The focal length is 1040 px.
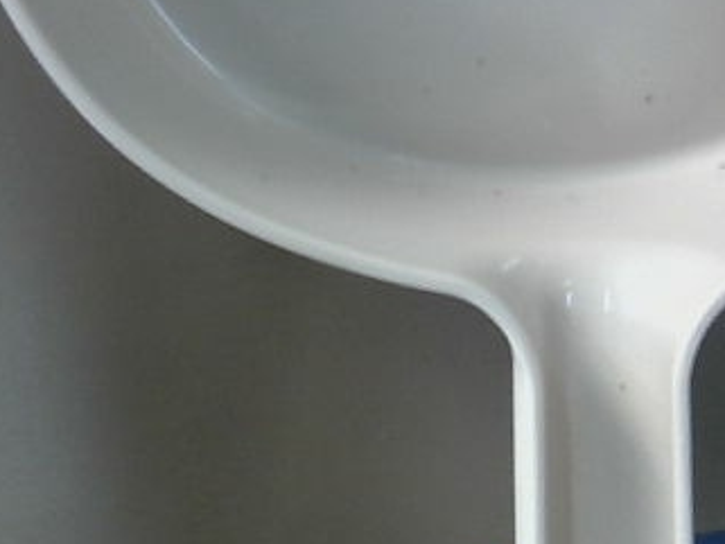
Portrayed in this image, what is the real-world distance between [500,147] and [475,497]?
8.3 centimetres

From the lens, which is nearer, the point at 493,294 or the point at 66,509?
the point at 493,294

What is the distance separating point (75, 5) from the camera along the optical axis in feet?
0.69

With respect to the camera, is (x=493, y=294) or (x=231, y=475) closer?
(x=493, y=294)

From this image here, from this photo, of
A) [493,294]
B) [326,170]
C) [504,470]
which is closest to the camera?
[493,294]

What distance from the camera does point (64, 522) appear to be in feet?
0.82

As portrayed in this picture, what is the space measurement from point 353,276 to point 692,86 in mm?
86

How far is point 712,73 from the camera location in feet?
0.75

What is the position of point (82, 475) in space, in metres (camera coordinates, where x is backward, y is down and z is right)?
(-0.248, 0.048, -0.066)

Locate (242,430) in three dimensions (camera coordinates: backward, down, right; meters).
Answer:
(-0.246, 0.037, -0.028)

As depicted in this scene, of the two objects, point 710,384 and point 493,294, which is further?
point 710,384

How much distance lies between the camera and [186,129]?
21.8 centimetres

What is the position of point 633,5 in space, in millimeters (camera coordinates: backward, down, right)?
(-228, -58, 59)

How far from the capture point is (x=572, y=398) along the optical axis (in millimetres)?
183

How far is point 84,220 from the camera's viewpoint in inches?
9.34

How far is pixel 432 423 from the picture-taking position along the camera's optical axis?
9.65 inches

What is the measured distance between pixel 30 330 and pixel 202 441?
4.6 centimetres

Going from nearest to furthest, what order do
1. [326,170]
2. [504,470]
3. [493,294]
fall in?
[493,294], [326,170], [504,470]

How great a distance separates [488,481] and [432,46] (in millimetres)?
102

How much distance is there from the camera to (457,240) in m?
0.21

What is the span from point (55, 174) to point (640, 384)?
13.4 cm

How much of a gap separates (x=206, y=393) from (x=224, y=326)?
0.055 ft

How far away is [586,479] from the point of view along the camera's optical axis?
0.18 m
